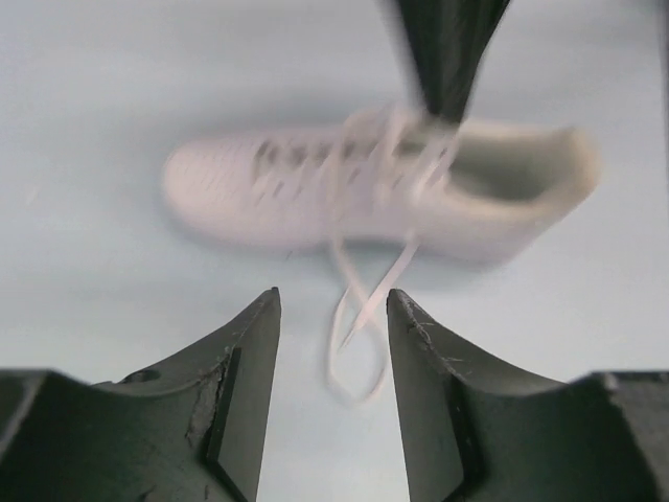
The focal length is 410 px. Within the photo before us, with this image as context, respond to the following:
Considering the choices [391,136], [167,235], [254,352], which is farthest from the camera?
[167,235]

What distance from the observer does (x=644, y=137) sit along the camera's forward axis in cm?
34.9

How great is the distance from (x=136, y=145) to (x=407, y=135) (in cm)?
24.3

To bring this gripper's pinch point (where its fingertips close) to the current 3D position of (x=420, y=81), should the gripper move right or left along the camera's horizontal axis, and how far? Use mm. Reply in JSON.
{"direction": "right", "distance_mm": 29}

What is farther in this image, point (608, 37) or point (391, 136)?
point (608, 37)

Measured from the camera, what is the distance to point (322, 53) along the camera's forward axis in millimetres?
370

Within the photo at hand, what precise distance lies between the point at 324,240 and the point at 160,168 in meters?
0.164

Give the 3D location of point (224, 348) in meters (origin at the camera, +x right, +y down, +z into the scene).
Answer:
(-0.026, 0.021, 0.092)

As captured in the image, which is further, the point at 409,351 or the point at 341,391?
the point at 341,391

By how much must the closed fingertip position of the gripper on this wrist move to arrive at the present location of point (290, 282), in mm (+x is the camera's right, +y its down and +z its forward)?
(-36, 5, 169)

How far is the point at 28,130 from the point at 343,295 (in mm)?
310

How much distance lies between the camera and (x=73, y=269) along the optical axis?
1.057 feet

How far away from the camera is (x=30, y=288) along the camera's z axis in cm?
31.8

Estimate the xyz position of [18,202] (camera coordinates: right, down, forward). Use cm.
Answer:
(-26.6, -4.3, 33.6)

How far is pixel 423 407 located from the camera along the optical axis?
93mm

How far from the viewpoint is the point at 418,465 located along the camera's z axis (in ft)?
0.325

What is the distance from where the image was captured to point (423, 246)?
299 millimetres

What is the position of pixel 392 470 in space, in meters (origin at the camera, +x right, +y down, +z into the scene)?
(0.038, 0.152, 0.286)

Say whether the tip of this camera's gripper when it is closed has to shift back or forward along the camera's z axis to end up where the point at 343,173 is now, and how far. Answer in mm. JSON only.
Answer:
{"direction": "forward", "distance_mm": 88}

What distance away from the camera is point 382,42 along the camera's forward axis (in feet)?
1.224

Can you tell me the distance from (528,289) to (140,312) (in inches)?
11.88

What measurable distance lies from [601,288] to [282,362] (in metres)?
0.254

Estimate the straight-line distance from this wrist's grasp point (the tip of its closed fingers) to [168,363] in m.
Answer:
0.074

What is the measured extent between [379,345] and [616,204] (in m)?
0.228

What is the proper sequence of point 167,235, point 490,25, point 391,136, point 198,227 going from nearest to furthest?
point 490,25, point 391,136, point 198,227, point 167,235

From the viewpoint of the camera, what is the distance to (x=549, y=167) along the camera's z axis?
0.782 ft

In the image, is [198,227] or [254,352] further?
[198,227]
